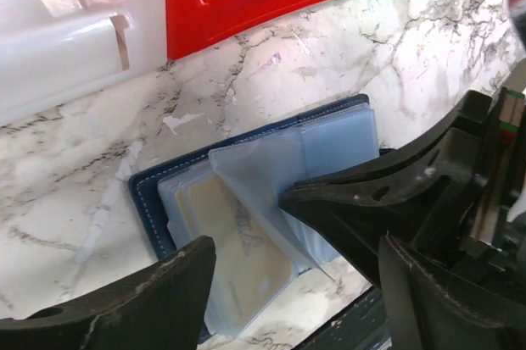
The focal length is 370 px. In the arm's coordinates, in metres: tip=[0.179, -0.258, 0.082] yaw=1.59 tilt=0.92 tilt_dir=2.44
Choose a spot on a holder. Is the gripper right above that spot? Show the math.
Holder: at (148, 202)
Going straight down, the gripper lands at: (226, 214)
Gap right in the image: about -0.035 m
Gap up in the image: about 0.010 m
Image right, in the arm's axes = (cos(yaw), sin(yaw)) = (cos(1.59), sin(1.59)) = (-0.019, 1.000)
Image up, in the arm's axes = (-sin(yaw), cos(yaw)) = (-1.000, -0.019)
Move = gap right * image right + gap up * image up = -0.035 * (-0.019, 1.000) + 0.010 * (-1.000, -0.019) = (-0.009, -0.035) m
Target = tip + move = (0.179, -0.258) + (-0.009, -0.035) = (0.170, -0.293) m
Length of the move = sqrt((-0.009)^2 + (-0.035)^2) = 0.036 m
Lined up (within 0.02 m)? 0.036 >= 0.02, so no
